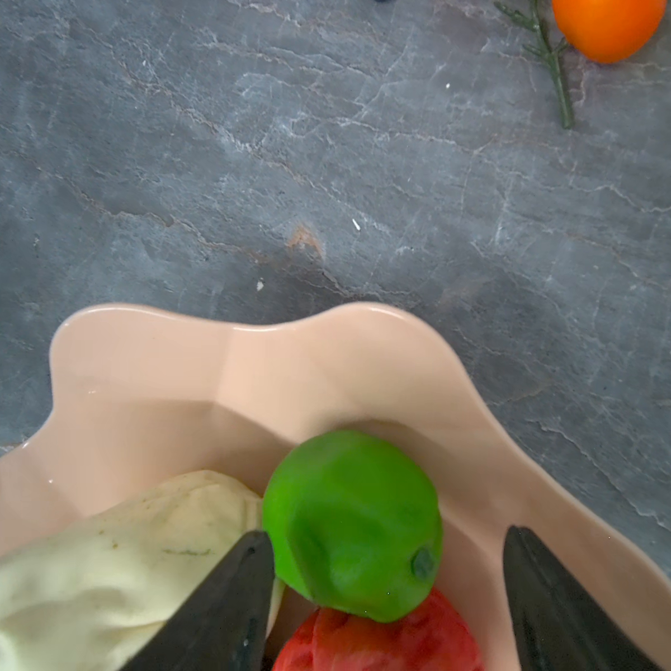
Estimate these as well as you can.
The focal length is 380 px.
In the picture, is the peach-pink fruit bowl at <152, 372> further left or further right than the green lime? Left.
To bring the peach-pink fruit bowl at <152, 372> over to the green lime, does the robot need to move it down or up in the image? Down.
